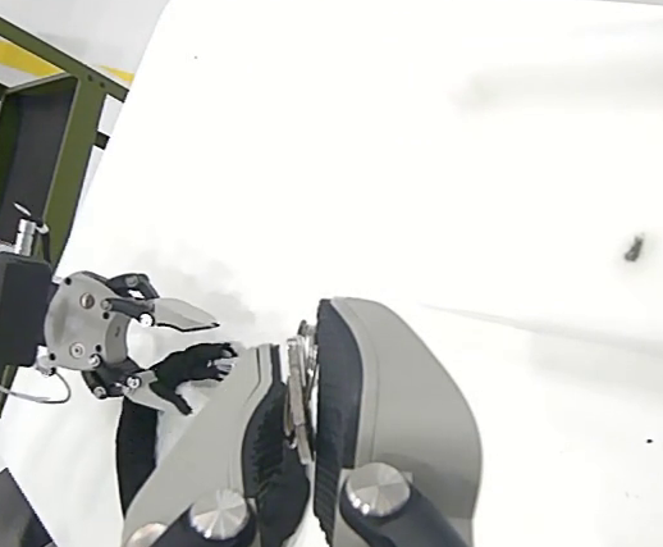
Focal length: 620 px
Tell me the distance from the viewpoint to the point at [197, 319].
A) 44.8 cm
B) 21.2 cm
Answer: A
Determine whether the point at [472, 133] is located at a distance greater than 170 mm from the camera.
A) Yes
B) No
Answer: A
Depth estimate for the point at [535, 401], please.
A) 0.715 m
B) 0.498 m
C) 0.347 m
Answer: C
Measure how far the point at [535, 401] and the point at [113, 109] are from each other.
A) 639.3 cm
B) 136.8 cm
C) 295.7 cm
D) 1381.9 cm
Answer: B
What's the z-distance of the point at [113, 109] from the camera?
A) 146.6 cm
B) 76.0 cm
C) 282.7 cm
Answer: A
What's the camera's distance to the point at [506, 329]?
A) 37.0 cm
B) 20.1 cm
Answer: A
